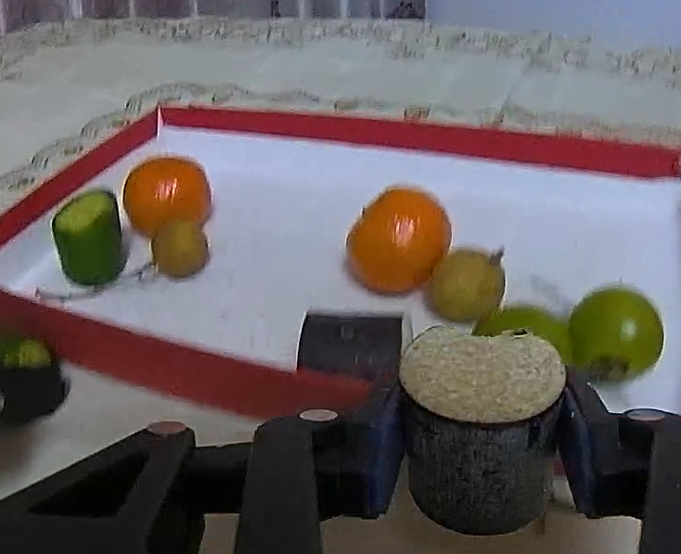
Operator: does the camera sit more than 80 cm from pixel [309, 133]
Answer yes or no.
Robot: No.
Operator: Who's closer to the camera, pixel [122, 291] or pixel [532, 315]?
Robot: Pixel [532, 315].
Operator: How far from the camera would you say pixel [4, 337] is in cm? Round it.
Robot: About 24 cm.
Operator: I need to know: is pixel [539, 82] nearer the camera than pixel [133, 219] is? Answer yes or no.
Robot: No.
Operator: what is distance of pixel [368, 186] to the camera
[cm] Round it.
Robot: About 37 cm.
